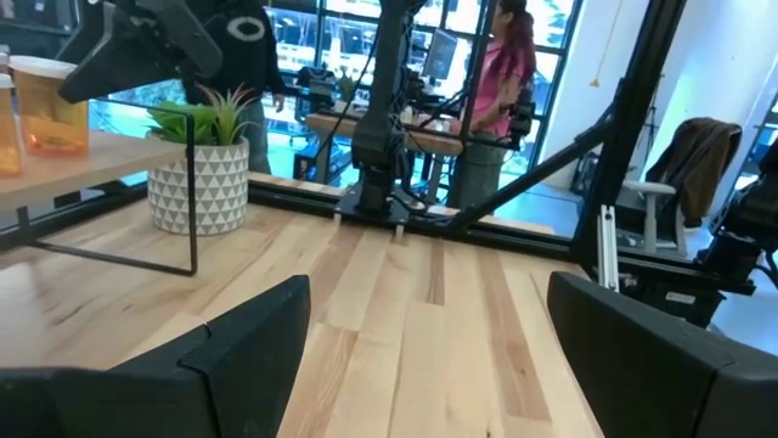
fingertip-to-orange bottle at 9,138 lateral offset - left by 25 centimetres
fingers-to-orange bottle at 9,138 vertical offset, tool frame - up by 2 centimetres
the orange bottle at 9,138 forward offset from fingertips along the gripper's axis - 15 centimetres
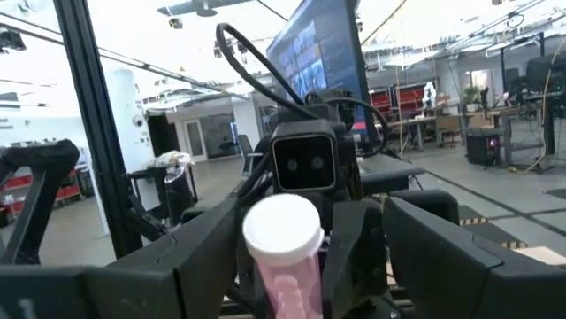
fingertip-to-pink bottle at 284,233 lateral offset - left by 1 centimetre
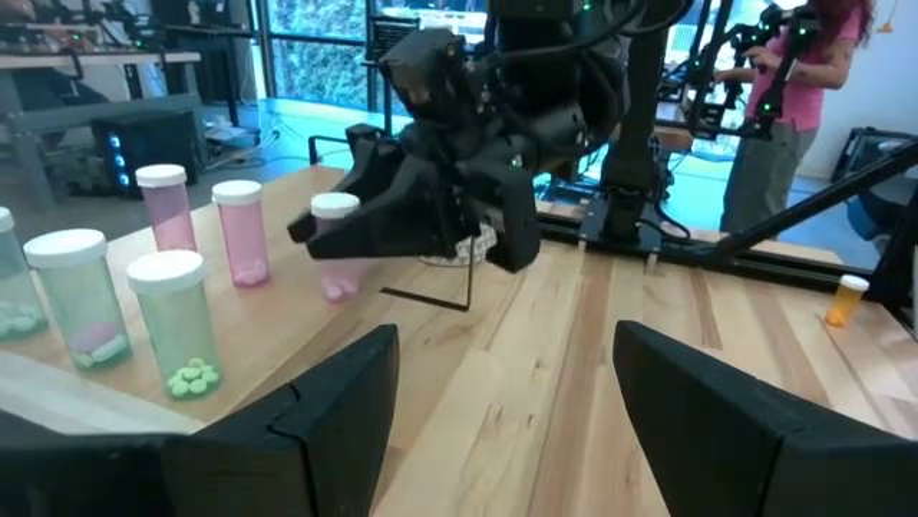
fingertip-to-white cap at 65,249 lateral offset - left by 17 centimetres
